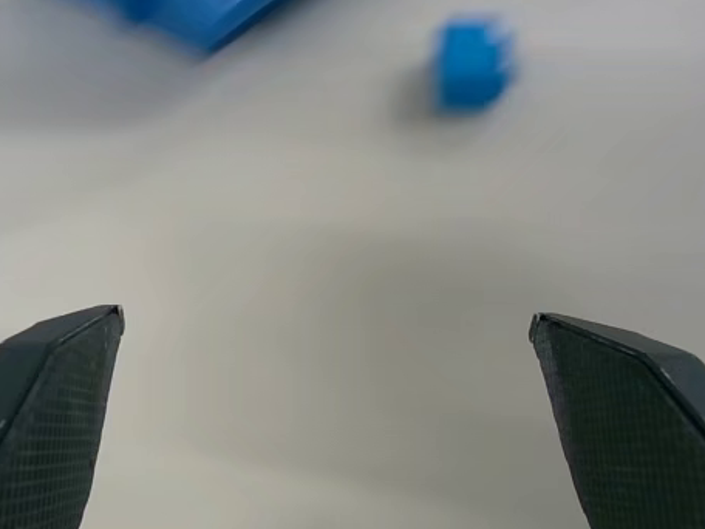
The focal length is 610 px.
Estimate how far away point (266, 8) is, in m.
0.241
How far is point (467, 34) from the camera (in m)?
0.199
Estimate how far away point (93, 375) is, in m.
0.086
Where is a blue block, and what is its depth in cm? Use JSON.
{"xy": [470, 62], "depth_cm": 19.2}
